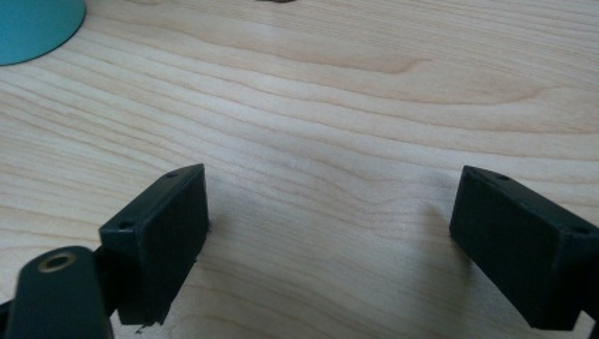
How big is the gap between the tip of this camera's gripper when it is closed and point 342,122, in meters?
0.028

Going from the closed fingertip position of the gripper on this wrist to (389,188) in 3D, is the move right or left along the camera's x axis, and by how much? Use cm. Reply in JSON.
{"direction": "right", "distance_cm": 2.3}

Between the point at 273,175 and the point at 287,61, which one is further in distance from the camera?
the point at 287,61

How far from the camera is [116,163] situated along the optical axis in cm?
11.4

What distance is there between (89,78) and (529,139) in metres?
0.184

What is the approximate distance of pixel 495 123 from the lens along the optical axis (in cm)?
12.1

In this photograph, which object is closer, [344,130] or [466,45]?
[344,130]

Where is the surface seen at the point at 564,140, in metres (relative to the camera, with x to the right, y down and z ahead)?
(0.102, -0.011, 0.117)

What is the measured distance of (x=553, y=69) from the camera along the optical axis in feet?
0.441

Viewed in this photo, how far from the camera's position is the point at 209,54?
0.140m

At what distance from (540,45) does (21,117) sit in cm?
22.8

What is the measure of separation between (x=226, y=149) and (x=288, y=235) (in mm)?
41

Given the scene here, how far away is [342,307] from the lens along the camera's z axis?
0.091m

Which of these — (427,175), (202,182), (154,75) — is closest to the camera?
(202,182)

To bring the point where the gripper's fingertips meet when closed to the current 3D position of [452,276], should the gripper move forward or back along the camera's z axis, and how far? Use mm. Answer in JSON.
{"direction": "back", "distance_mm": 18}

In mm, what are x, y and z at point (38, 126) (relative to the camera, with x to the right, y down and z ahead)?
(-104, -17, 122)

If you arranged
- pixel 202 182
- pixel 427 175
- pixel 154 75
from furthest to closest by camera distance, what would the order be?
pixel 154 75 → pixel 427 175 → pixel 202 182

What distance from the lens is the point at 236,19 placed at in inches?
5.94

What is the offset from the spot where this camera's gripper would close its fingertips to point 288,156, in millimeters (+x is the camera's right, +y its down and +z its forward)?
(-13, -11, 3)

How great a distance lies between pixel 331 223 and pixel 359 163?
0.084 ft

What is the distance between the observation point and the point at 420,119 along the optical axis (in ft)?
0.402

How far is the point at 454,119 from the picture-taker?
122 millimetres

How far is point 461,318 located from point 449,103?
8.1cm

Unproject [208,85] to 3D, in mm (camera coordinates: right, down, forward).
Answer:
(-39, -36, 131)

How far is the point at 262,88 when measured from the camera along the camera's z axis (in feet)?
0.427

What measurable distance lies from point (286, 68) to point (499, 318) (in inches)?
4.67
